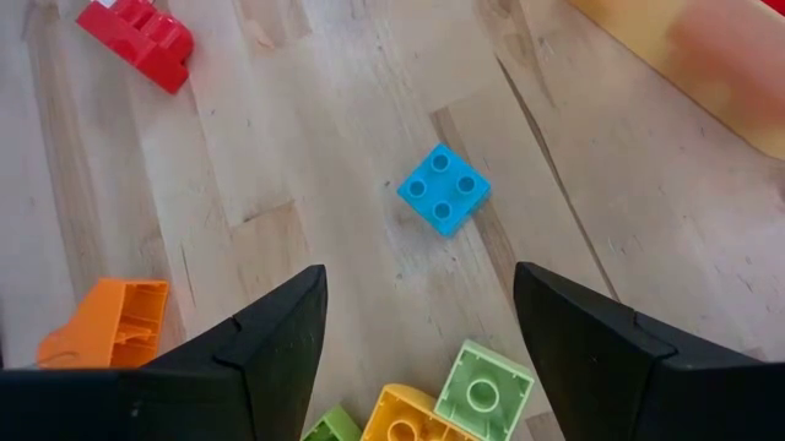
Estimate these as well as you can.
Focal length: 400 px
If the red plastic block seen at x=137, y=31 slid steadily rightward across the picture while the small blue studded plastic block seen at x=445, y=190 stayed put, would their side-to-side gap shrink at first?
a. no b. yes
b.
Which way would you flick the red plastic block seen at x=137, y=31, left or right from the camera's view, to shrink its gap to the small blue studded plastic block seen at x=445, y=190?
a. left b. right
b.
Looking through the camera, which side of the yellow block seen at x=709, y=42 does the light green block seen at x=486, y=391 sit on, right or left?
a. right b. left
b.
